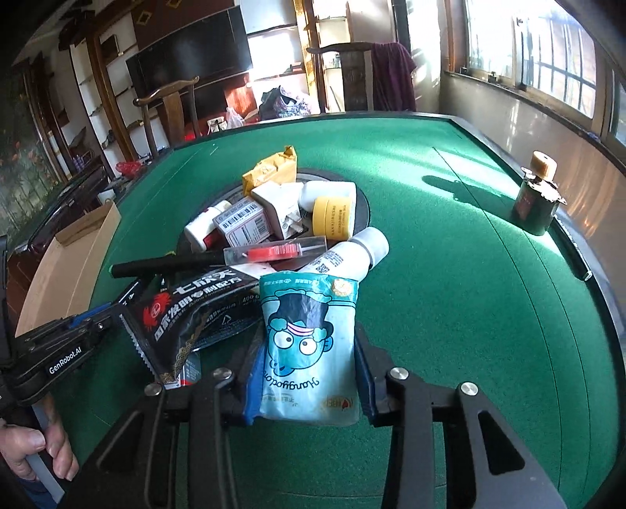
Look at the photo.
### Sorting by position in the frame with the highest in the image listed first, which of the crinkly blue cartoon pouch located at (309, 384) or the white bottle located at (351, 259) comes first?
the white bottle

### If the only one of the white bottle located at (351, 259) and the crinkly blue cartoon pouch left unmoved is the one nearest the lens, is the crinkly blue cartoon pouch left unmoved?
yes

